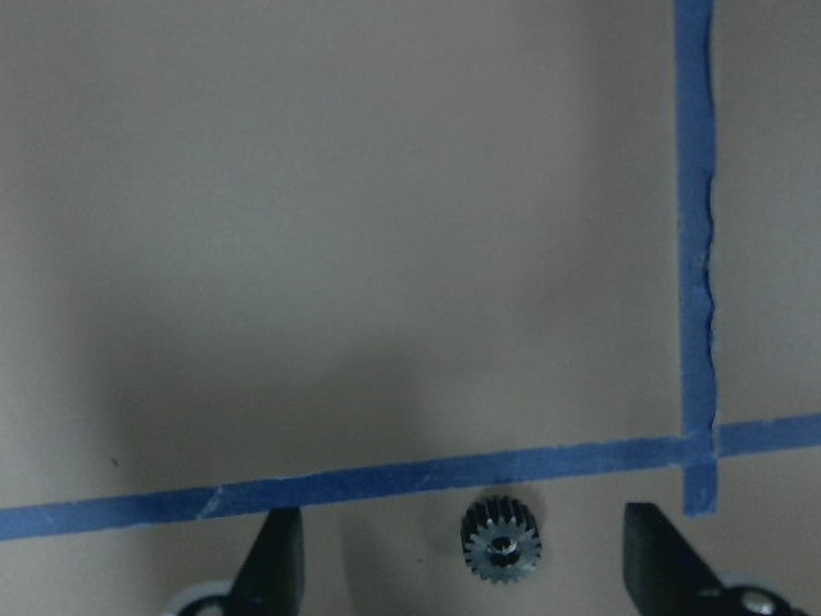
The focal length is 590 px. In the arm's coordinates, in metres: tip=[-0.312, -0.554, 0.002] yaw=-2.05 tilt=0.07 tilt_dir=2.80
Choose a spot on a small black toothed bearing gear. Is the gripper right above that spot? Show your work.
Small black toothed bearing gear: pixel (500, 533)
Spot straight below the gripper: (457, 503)
Offset right in the picture ~ 0.012 m
Offset up in the picture ~ -0.005 m
Picture right, in the arm's axes = (cos(yaw), sin(yaw)) = (cos(-2.05), sin(-2.05)) = (-0.461, -0.887)
Picture up, in the arm's axes = (-sin(yaw), cos(yaw)) = (0.887, -0.461)
Move = offset right * picture right + offset up * picture up = 0.012 * (-0.461, -0.887) + (-0.005) * (0.887, -0.461) = (-0.010, -0.008) m
New position = tip + move = (-0.312, -0.554) + (-0.010, -0.008) = (-0.322, -0.562) m
Length of the move = sqrt((-0.010)**2 + (-0.008)**2) = 0.013 m
Lined up (within 0.02 m)? 0.013 < 0.02, so yes
